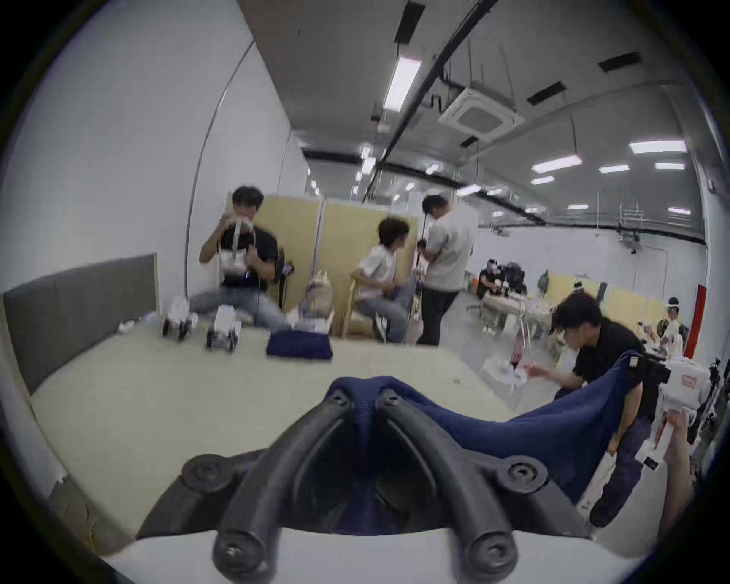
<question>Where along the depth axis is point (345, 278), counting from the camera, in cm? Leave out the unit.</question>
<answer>217.4</answer>
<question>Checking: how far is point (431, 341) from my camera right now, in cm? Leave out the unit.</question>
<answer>181.7</answer>
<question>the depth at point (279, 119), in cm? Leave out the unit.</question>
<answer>248.3</answer>
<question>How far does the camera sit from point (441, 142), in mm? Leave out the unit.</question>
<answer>6034</answer>
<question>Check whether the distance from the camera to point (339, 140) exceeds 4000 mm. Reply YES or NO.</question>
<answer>YES</answer>
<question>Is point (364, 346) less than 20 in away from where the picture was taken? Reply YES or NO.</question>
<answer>NO</answer>
